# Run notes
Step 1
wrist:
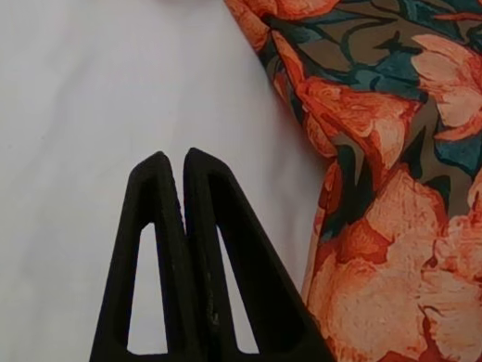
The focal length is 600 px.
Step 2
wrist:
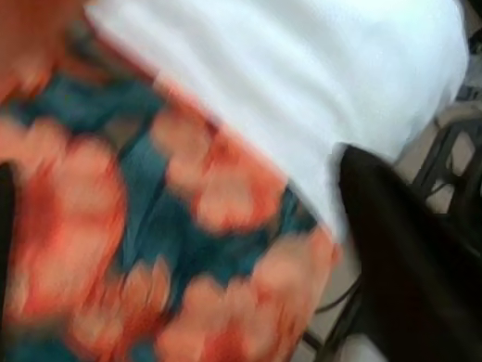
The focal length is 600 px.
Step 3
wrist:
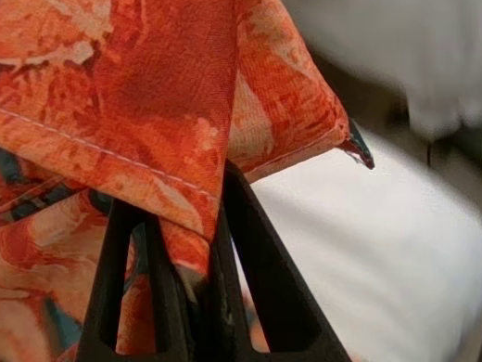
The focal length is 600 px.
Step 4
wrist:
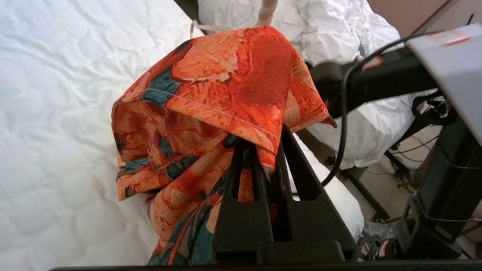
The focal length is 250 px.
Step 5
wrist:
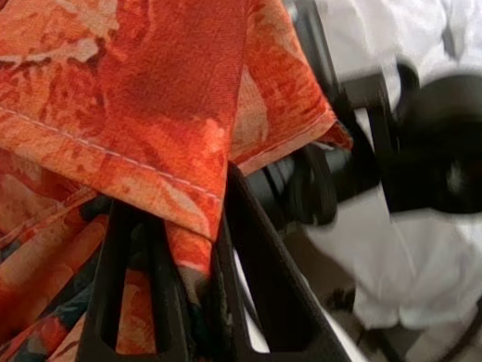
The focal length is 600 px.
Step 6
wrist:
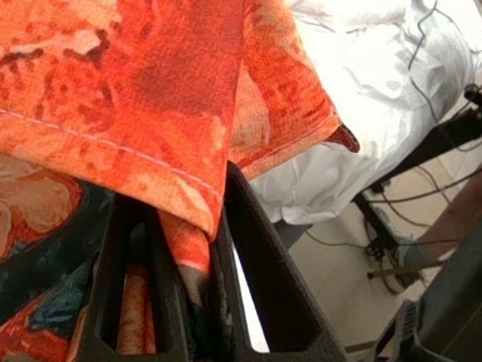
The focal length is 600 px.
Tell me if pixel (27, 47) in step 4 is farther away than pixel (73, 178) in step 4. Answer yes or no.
yes
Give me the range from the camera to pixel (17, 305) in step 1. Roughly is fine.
28 centimeters
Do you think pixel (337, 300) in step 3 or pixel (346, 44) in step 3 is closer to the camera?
pixel (337, 300) in step 3
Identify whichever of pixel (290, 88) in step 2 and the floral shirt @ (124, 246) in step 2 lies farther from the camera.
pixel (290, 88) in step 2
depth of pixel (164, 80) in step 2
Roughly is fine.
38 centimeters
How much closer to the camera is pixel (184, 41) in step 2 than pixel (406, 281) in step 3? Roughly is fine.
18 centimeters
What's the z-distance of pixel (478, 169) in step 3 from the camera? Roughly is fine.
152 centimeters
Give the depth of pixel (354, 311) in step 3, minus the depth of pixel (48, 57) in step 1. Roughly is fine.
18 centimeters
